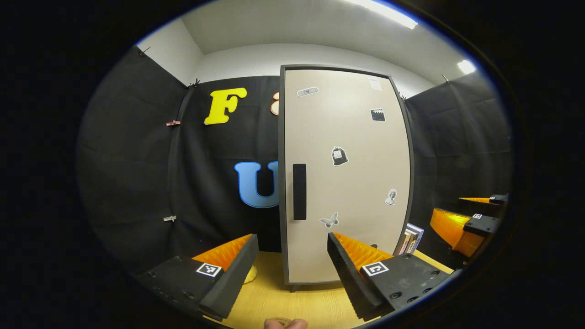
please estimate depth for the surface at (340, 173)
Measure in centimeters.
34.6 centimeters
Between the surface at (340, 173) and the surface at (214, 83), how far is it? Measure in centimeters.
114.8 centimeters
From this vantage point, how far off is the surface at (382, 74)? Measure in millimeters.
333 millimeters
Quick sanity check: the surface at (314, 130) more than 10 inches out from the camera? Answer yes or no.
yes
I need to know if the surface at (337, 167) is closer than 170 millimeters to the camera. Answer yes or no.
no
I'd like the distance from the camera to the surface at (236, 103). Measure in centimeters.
83.8 centimeters
